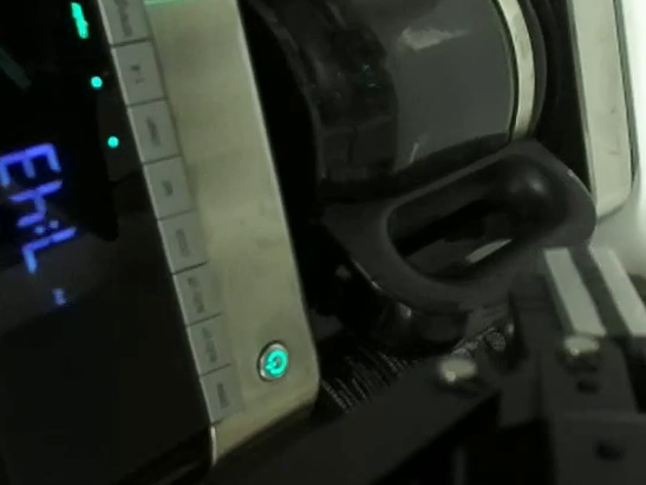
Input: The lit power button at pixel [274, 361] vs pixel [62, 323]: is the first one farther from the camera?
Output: Yep
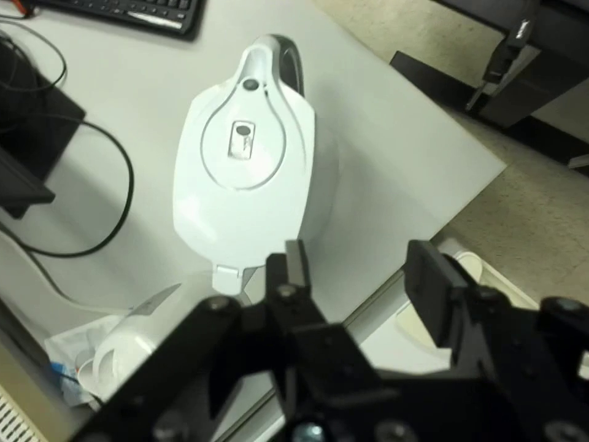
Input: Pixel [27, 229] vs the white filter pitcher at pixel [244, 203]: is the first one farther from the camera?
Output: Yep
